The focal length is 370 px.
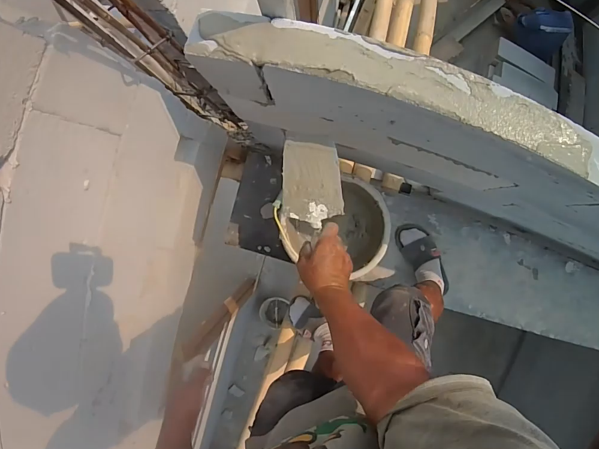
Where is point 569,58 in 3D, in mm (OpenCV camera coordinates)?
(3056, -1871, 2988)

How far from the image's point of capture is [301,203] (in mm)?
579

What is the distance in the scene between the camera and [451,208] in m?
1.139

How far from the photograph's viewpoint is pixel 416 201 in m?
1.148

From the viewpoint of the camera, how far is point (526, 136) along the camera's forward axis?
419 millimetres

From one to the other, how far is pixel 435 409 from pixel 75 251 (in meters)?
0.477

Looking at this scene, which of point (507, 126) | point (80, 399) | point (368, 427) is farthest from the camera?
point (80, 399)

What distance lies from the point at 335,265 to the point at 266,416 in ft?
1.281

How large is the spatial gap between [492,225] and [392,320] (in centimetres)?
69.9

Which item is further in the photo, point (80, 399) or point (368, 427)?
point (80, 399)

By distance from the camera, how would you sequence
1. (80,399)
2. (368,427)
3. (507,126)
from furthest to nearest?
1. (80,399)
2. (507,126)
3. (368,427)

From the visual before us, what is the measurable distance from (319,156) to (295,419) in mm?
422

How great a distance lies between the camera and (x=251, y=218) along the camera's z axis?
1.176 metres

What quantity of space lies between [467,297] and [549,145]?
2.660 ft

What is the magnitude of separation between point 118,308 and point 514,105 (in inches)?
28.76

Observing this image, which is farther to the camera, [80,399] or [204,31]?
[80,399]

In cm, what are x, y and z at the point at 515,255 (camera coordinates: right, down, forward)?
(75.0, 9.8, 112.1)

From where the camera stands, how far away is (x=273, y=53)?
430 millimetres

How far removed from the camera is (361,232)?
3.443 ft

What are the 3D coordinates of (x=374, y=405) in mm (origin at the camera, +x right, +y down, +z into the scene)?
(84, 195, 362)

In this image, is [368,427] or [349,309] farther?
[349,309]

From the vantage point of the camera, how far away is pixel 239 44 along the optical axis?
0.433m

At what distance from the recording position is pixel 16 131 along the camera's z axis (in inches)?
11.02
